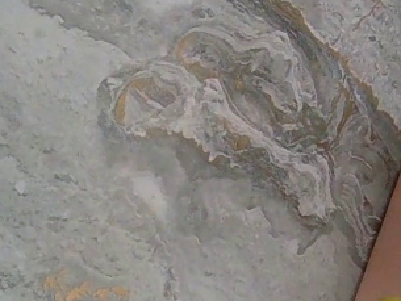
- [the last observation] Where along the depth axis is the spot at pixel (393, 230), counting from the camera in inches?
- 8.1 inches.
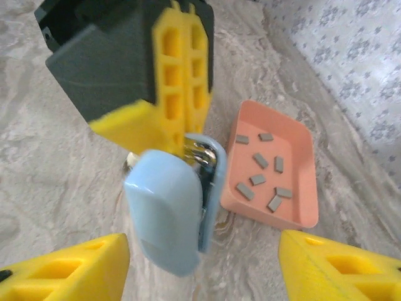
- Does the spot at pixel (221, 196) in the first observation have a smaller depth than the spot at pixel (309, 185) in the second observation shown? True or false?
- True.
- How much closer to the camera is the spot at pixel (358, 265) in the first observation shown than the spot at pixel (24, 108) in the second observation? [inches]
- 3.2 inches.
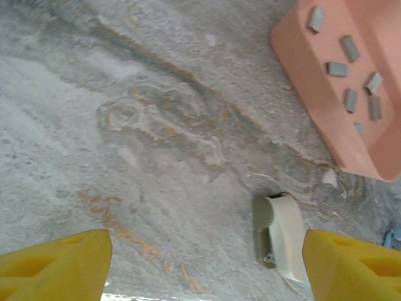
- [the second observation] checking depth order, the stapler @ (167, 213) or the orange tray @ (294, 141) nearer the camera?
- The stapler.
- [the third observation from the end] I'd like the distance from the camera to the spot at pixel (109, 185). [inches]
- 6.0 inches.
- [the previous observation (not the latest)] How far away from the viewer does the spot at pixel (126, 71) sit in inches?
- 3.3 inches.
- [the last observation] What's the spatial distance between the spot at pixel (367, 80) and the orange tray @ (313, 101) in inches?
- 4.1 inches.
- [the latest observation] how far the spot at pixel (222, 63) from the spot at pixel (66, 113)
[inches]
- 5.0 inches.
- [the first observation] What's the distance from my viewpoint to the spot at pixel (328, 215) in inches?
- 7.9 inches.
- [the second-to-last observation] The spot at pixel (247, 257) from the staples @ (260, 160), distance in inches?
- 5.8 inches.
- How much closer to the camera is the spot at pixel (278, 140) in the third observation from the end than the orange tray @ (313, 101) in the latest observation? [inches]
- 1.5 inches.
